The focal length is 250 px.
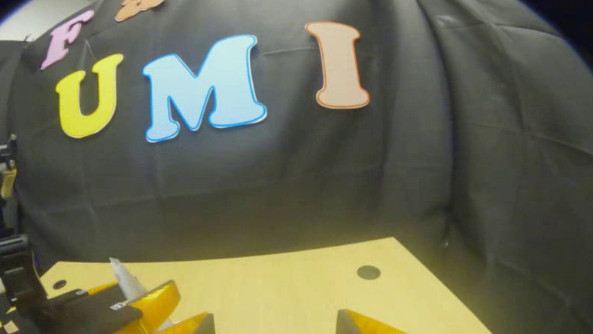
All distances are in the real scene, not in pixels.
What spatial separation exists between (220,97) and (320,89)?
0.817 feet

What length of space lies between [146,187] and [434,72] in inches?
35.16

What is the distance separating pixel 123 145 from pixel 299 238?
1.985 feet

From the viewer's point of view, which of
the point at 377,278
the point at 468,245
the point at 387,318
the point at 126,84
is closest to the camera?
the point at 387,318

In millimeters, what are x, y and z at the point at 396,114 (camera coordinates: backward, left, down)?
(-586, -262, -167)

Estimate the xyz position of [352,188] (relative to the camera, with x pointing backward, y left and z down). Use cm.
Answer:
(-62.3, -14.8, 5.9)

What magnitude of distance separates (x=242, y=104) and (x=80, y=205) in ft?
2.16

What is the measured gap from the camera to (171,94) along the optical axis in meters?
0.58

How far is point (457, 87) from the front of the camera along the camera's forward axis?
1.696 ft

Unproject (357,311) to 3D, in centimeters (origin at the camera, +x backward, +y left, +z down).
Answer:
(-32.9, -11.0, 26.7)

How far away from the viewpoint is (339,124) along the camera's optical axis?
59.3 centimetres

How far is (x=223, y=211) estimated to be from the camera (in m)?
0.60

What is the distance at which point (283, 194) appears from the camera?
608 mm

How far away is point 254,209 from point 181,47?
1.906ft

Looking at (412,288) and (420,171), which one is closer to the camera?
(412,288)

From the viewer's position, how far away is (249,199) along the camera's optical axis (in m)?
0.60

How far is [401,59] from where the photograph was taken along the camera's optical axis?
0.56 metres

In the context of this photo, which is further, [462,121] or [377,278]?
[462,121]

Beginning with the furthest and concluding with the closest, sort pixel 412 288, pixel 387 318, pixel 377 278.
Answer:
pixel 377 278 > pixel 412 288 > pixel 387 318

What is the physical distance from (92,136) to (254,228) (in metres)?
0.63

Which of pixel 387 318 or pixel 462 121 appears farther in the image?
pixel 462 121

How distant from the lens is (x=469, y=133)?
0.50 m

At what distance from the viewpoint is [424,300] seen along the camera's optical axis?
1.065ft
